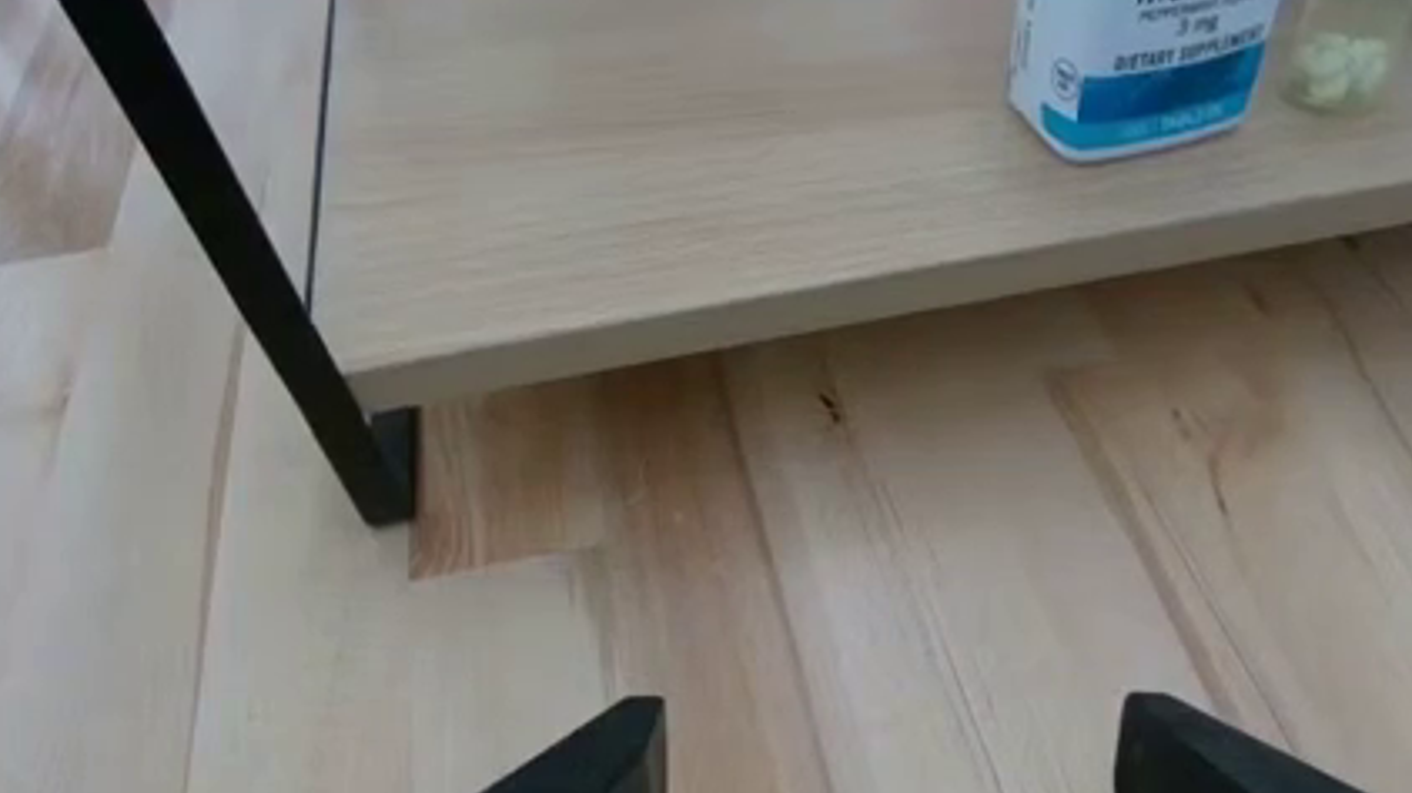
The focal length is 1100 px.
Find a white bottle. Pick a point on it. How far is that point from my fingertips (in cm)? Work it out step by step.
Where the fingertips would meet: pixel (916, 743), depth ~ 10.9 cm
White bottle: pixel (1142, 21), depth ~ 21.7 cm
Ahead = object depth - fingertip depth = 21.7 - 10.9 = 10.8 cm
Right of the fingertips ~ 5.6 cm
Down from the fingertips ~ -12.5 cm
Straight-line distance = sqrt(ahead**2 + right**2 + down**2) = sqrt(10.8**2 + 5.6**2 + (-12.5)**2) = 17.4 cm
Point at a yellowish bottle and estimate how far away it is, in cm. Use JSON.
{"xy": [1343, 31], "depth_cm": 24.8}
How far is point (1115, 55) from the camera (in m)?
0.223
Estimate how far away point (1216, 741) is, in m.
0.093
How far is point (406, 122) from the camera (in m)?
0.269
